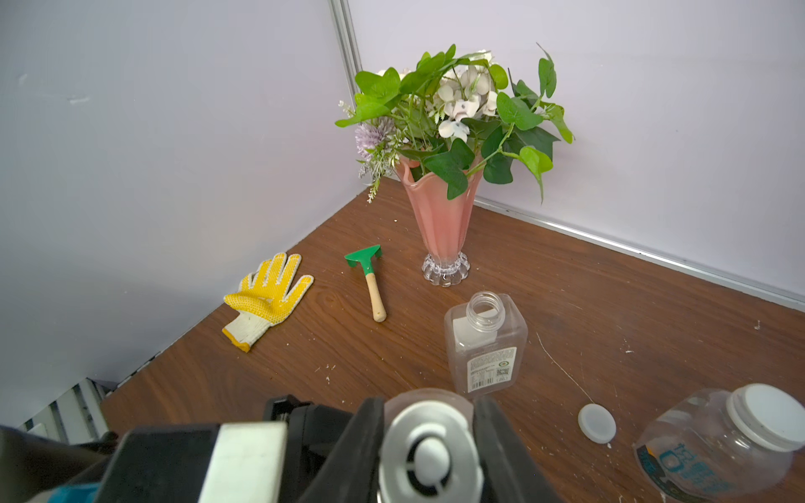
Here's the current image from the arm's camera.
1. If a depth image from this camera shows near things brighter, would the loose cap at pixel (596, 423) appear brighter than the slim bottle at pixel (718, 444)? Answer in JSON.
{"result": "no"}
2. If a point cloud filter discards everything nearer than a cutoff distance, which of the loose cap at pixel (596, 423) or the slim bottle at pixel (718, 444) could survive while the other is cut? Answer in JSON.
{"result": "the loose cap"}
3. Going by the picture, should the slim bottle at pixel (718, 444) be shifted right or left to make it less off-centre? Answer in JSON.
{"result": "left"}
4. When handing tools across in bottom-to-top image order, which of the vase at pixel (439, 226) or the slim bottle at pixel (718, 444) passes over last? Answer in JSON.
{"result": "the vase"}
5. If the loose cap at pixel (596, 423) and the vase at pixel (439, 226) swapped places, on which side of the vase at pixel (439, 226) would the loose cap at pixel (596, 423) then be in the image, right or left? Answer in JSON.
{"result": "left"}
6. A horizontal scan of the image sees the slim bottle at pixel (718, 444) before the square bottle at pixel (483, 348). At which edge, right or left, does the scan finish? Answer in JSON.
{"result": "left"}
